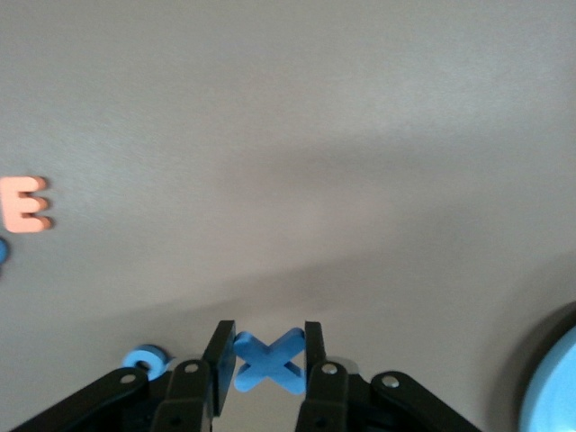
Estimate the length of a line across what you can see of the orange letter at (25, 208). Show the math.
Physical size ≈ 3.2 cm
Edges: (21, 177), (28, 232)
Apparent size = √((28 - 21)² + (232 - 177)²) = 55 px
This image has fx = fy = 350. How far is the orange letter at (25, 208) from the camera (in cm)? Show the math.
Distance = focal length · physical size / apparent size = 350 · 3.2 / 55 = 20.4 cm
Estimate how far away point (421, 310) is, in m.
0.247
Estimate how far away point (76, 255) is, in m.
0.211
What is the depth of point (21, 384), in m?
0.219
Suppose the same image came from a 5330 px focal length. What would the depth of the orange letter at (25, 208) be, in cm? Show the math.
Distance = focal length · physical size / apparent size = 5330 · 3.2 / 55 = 310.1 cm
